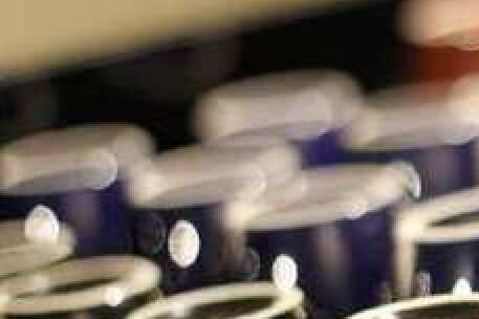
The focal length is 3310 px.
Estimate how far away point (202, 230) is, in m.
0.942
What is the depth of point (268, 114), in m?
1.190
